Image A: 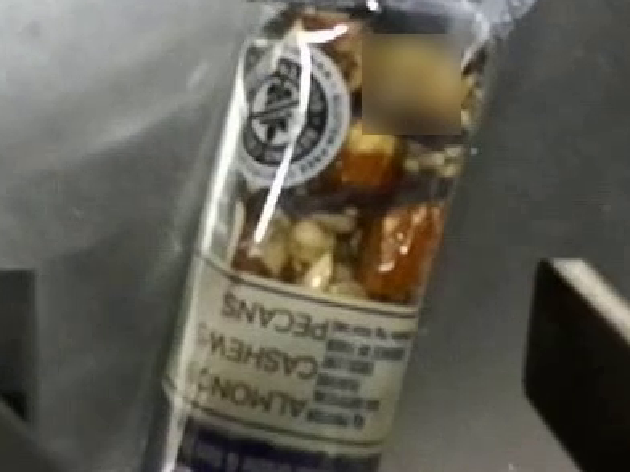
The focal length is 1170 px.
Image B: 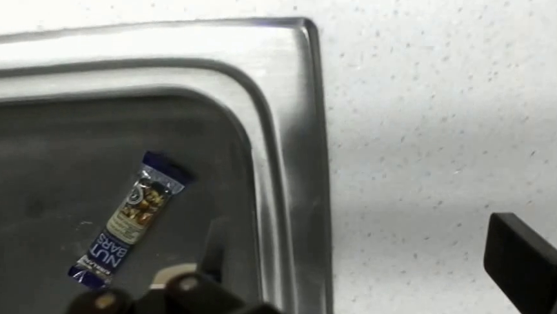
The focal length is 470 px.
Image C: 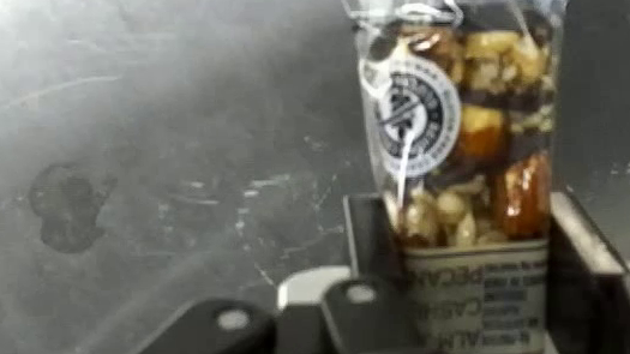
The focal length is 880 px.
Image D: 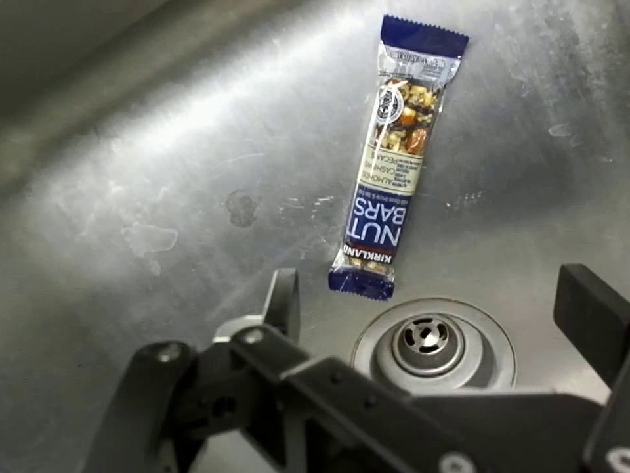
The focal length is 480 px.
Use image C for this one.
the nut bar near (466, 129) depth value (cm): 14
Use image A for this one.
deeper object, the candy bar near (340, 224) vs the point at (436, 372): point at (436, 372)
